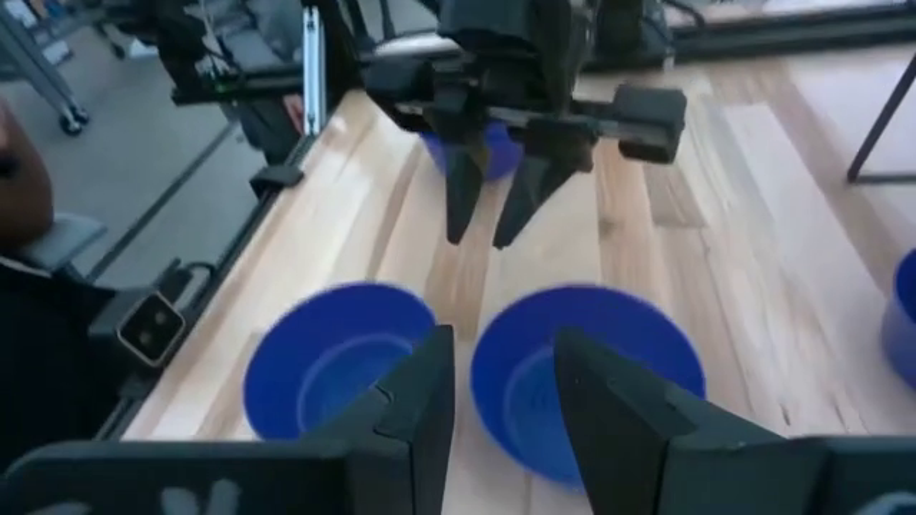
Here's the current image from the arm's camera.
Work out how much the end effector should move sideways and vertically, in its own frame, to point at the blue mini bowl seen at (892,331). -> right by 22.3 cm / down by 6.8 cm
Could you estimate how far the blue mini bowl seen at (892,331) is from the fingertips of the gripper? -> 26.4 cm
